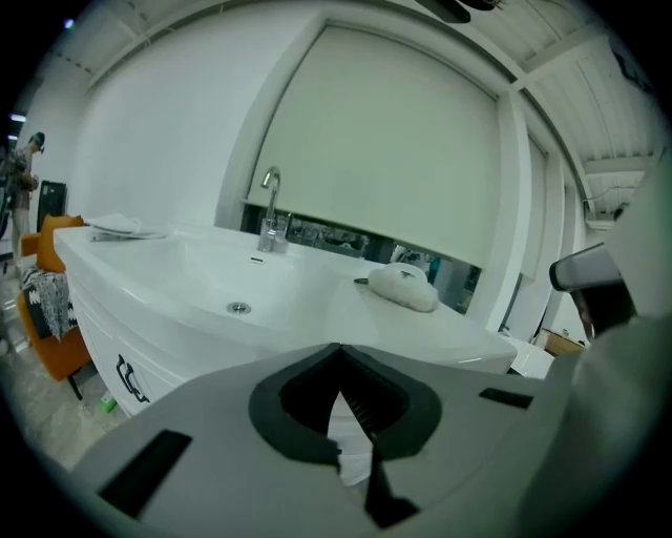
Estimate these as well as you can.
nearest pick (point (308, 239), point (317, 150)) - Point (317, 150).
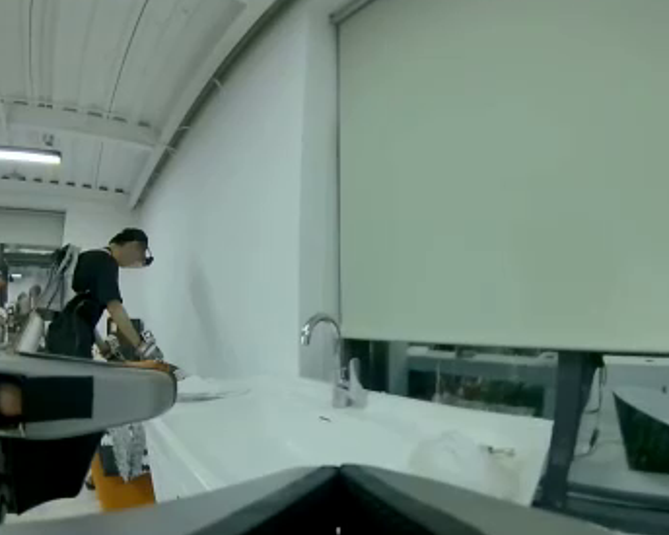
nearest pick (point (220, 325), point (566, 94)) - Point (566, 94).
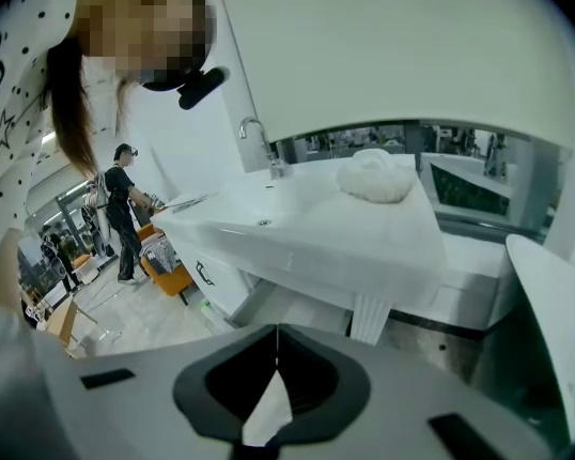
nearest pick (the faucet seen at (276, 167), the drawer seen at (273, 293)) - The drawer.
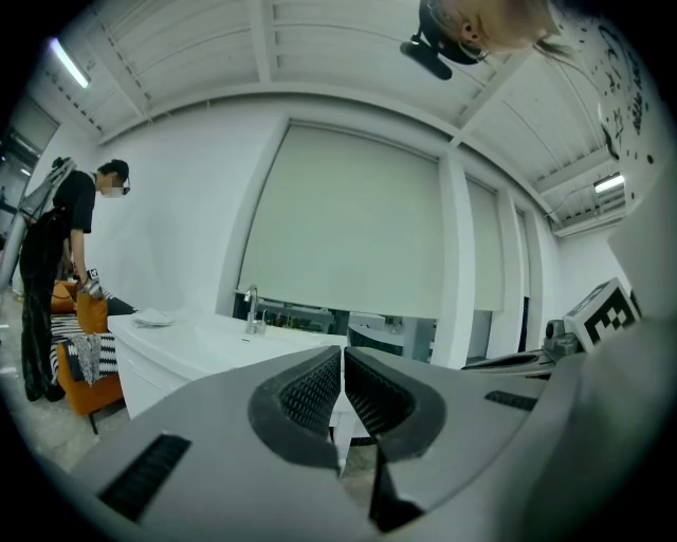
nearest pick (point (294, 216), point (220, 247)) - Point (220, 247).
